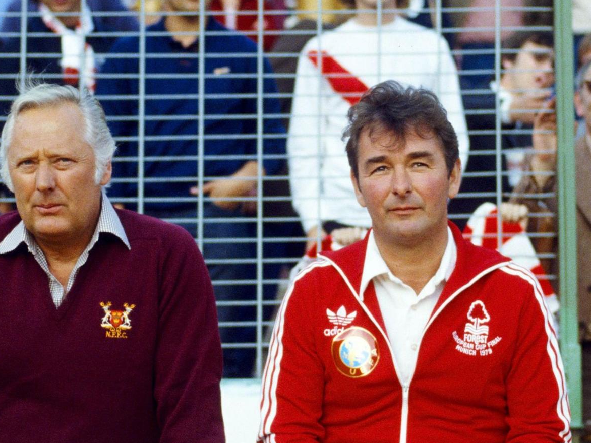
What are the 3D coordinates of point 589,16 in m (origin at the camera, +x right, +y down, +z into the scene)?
(1.12, -0.78, 4.14)

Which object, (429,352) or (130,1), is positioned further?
(130,1)

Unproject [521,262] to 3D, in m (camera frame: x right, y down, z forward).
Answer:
(0.76, 0.14, 3.61)

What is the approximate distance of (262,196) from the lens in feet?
12.1

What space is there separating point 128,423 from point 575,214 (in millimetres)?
1730

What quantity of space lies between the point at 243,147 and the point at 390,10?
73 cm

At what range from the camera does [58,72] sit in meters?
4.01

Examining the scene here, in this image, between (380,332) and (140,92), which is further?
(140,92)

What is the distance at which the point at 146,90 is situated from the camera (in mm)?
4129

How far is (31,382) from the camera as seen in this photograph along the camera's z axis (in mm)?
2527

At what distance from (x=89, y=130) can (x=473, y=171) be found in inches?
60.8

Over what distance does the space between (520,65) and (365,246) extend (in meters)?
1.53

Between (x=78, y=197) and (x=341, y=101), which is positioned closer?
(x=78, y=197)

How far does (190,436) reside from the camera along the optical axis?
2.50m

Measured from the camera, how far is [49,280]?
103 inches

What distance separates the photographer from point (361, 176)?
2571 millimetres

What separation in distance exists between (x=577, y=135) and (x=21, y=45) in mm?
2110

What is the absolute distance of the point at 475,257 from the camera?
260 cm

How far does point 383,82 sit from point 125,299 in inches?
32.4

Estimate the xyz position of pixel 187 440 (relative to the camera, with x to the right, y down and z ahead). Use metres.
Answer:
(-0.26, 0.52, 2.49)

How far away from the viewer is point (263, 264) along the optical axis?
397 cm
